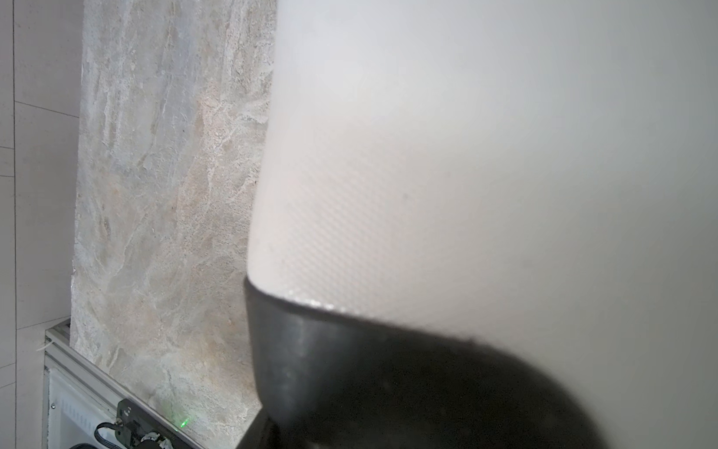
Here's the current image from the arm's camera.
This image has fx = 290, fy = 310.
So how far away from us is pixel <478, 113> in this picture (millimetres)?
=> Approximately 50 mm.
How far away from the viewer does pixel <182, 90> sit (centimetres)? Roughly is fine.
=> About 34 cm.
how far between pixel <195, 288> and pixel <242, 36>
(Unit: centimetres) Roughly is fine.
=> Roughly 28 cm.
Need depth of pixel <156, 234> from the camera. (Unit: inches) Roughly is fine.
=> The depth is 14 in.
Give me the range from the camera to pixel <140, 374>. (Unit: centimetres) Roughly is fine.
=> Roughly 39 cm.
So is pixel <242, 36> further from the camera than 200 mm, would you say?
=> yes
